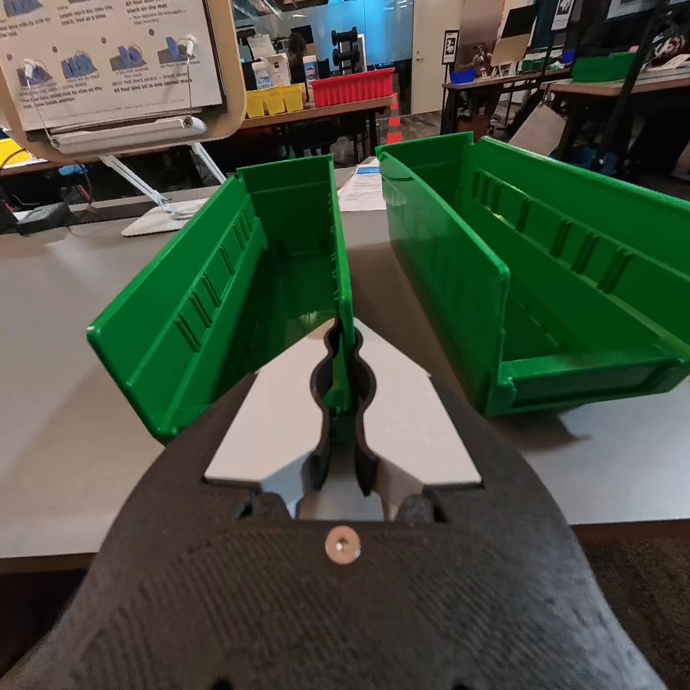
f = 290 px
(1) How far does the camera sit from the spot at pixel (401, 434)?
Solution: Relative to the camera, the spot at pixel (401, 434) sits at a depth of 7.5 centimetres.
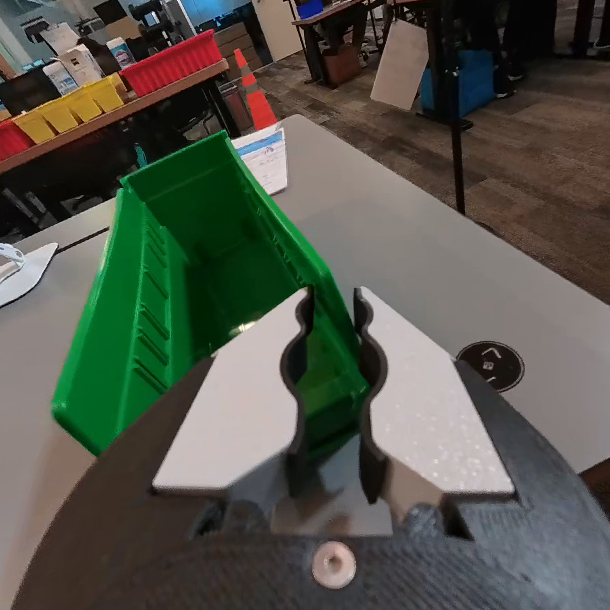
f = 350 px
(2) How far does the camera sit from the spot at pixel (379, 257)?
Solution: Relative to the camera, the spot at pixel (379, 257) sits at a depth of 29.1 centimetres.
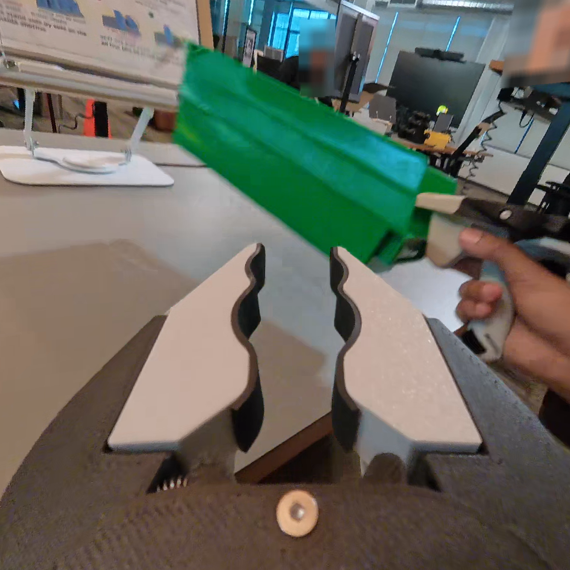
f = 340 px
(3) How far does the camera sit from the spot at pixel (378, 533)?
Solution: Relative to the camera, the spot at pixel (378, 533) sits at a depth of 4.8 centimetres.
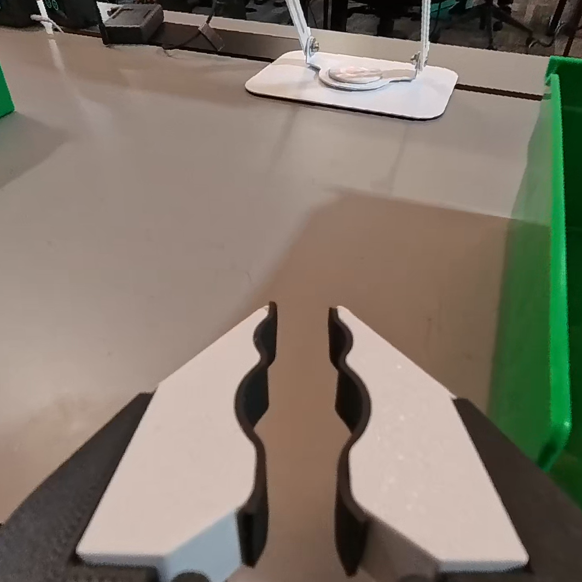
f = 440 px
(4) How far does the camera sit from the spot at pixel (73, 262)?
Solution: Relative to the camera, the spot at pixel (73, 262) sits at a depth of 30.3 centimetres.
